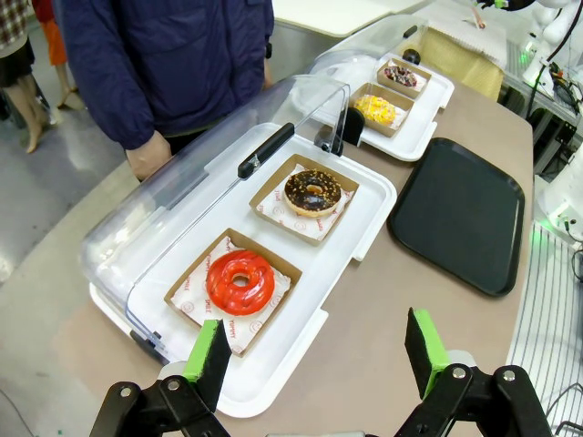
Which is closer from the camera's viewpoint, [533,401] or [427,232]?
[533,401]

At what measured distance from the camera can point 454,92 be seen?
2.832ft

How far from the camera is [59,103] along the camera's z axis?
2035mm

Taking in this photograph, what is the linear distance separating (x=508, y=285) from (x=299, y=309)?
1.241ft

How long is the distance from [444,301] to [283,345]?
0.859 feet

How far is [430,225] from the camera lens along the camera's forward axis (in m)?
0.557

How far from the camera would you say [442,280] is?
493mm

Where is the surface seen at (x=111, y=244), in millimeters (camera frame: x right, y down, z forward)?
(-175, 20, 288)

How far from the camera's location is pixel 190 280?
0.436 metres

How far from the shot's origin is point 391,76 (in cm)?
78.5

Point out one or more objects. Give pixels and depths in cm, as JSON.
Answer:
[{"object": "donut", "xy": [239, 281], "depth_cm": 43.4}, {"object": "tray", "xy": [460, 209], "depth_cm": 58.7}]

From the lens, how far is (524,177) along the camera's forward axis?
0.677m

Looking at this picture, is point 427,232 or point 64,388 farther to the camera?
point 64,388

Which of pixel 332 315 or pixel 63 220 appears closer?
pixel 332 315

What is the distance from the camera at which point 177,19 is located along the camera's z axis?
1.543 ft

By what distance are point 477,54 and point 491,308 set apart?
4.861ft

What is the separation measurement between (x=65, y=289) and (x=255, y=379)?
1363mm

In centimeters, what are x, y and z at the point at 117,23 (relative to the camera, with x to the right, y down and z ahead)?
(-29.3, -33.6, 42.6)
